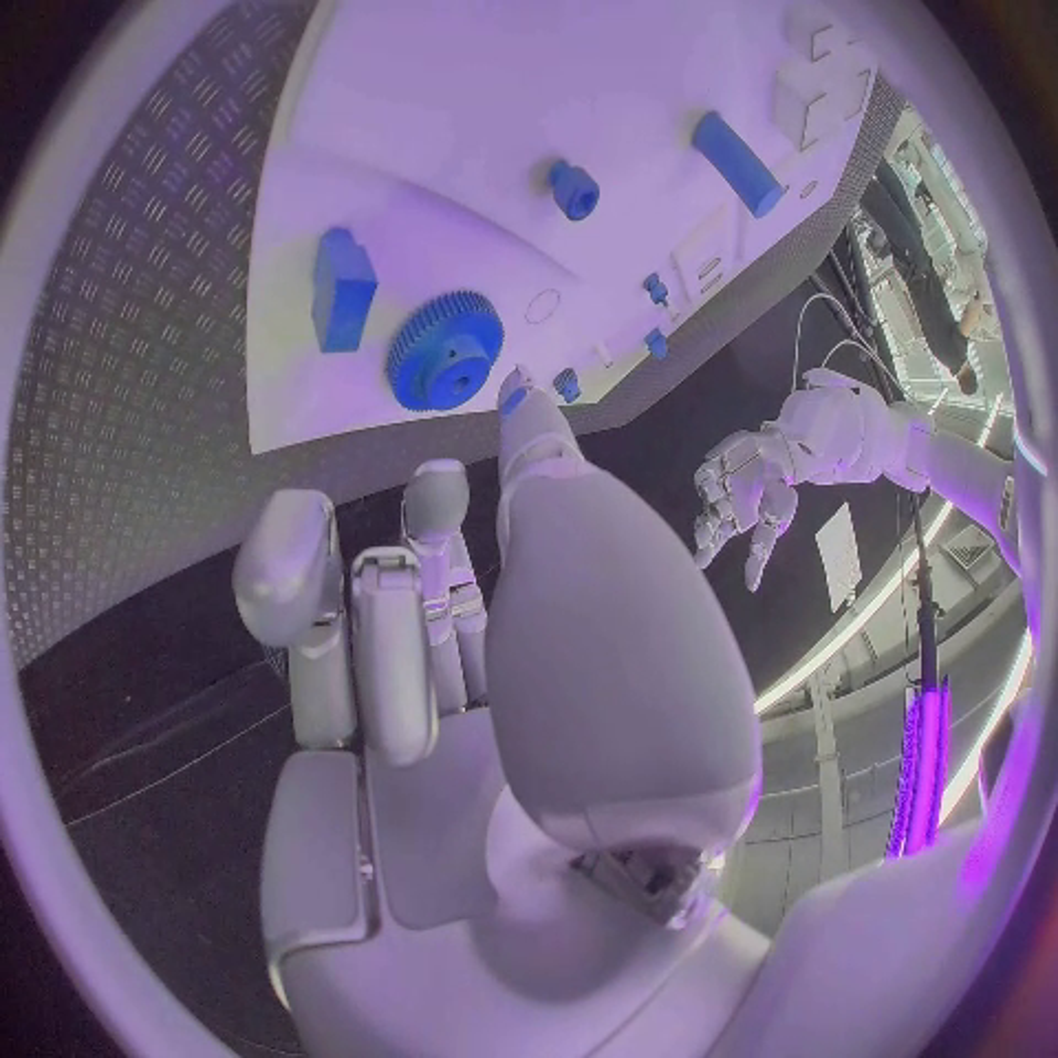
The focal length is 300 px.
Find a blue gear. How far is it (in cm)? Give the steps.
Location: (446, 351)
Opposite edges: (399, 398), (491, 306)
Size in pixels = sqrt((491 - 399)**2 + (398 - 306)**2) = 130 px
Real size ~ 5.5 cm
Distance from the camera = focal length * real size / size in pixels = 300 * 5.5 / 130 = 12.7 cm
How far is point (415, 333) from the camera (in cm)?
10.9
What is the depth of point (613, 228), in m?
0.12
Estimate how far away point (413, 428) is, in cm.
19.3
